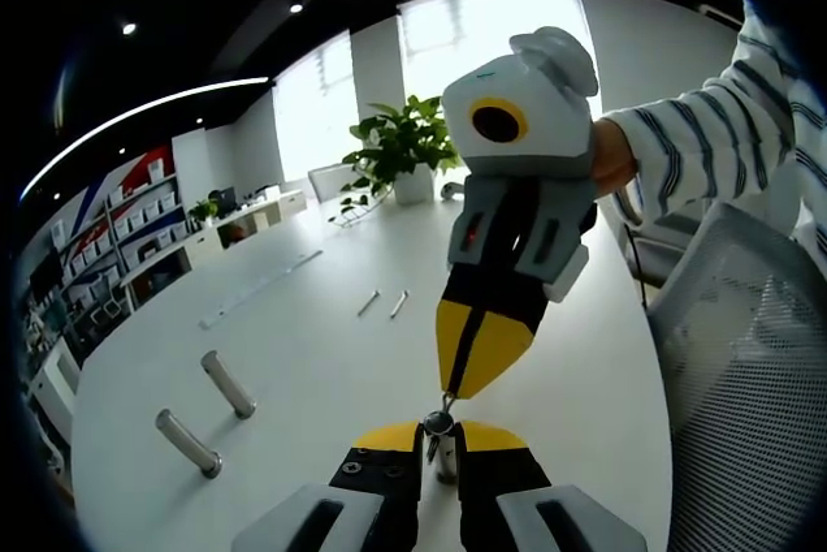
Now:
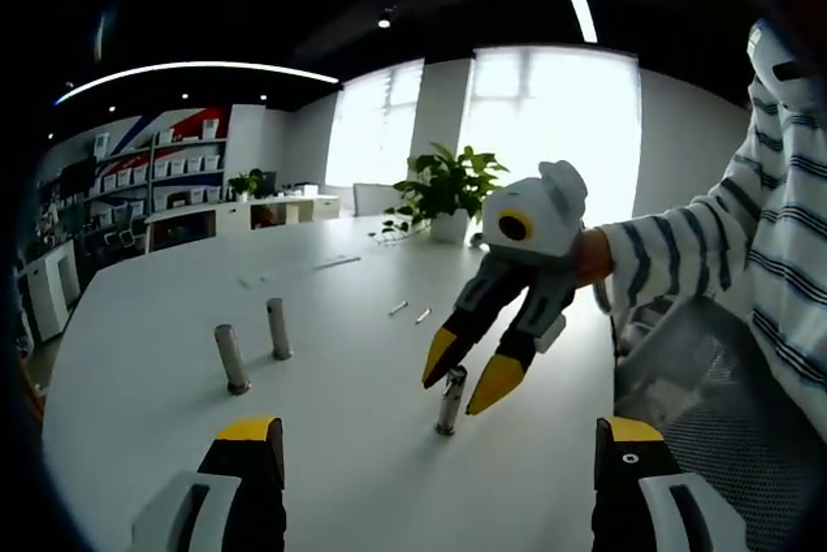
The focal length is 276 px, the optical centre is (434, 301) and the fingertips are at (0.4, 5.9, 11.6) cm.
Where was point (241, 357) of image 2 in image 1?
[196, 438]
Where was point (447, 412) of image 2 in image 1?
[444, 462]
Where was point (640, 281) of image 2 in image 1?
[672, 183]
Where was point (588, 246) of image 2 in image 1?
[604, 141]
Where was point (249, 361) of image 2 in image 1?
[212, 431]
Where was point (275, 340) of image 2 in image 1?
[229, 399]
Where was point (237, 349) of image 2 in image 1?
[187, 432]
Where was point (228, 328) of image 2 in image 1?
[167, 415]
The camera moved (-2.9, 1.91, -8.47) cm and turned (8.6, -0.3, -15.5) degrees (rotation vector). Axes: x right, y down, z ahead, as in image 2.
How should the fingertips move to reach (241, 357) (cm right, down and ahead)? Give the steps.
Match in image 1: (196, 438)
Lens distortion: too large to triangulate
Estimated depth ~ 20.4 cm
Right of the camera ~ -17.8 cm
Down from the camera ~ 5.1 cm
Offset = (right, down, depth) - fingertips = (-17.8, 5.1, 20.4) - (0.4, 5.9, 11.6) = (-18.2, -0.8, 8.8) cm
Between the fingers? no
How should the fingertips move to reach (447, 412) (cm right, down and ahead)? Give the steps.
Match in image 1: (444, 462)
Lens distortion: too large to triangulate
Estimated depth ~ 20.0 cm
Right of the camera ~ 1.0 cm
Down from the camera ~ 8.5 cm
Offset = (right, down, depth) - fingertips = (1.0, 8.5, 20.0) - (0.4, 5.9, 11.6) = (0.6, 2.6, 8.4) cm
Between the fingers? no
